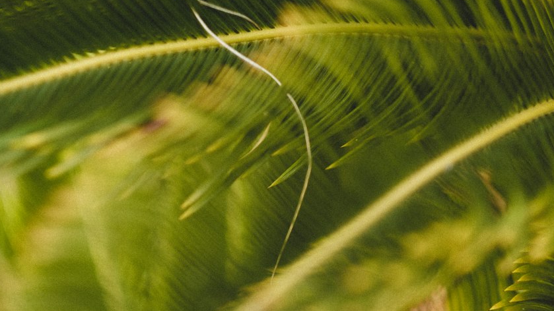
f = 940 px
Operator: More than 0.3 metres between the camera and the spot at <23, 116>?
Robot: Yep
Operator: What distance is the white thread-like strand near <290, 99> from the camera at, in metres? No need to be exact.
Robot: 0.69
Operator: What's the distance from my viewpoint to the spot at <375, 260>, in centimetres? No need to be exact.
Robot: 72
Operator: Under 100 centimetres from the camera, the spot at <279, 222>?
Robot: Yep
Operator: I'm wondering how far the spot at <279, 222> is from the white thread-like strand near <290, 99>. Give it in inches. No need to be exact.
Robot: 4
